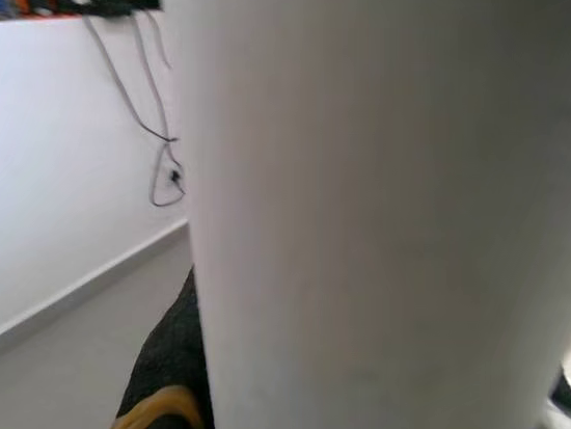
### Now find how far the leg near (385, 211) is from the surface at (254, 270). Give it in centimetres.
Approximately 1.9 centimeters

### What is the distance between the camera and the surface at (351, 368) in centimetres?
Approximately 5.7 centimeters

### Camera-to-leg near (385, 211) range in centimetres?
Approximately 4.8 centimeters

